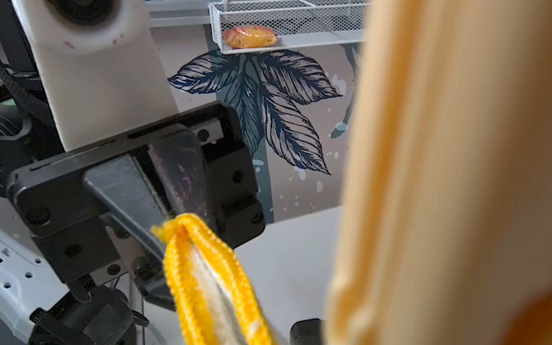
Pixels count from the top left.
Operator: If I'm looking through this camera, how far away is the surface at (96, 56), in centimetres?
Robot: Roughly 14.8 cm
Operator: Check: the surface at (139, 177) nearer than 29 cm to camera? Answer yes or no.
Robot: Yes
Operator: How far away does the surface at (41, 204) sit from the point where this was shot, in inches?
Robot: Roughly 6.0 in
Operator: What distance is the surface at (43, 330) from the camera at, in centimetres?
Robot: Roughly 36.2 cm
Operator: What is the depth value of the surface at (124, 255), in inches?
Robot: Roughly 6.8 in
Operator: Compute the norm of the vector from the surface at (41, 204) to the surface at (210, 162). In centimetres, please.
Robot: Roughly 7.4 cm
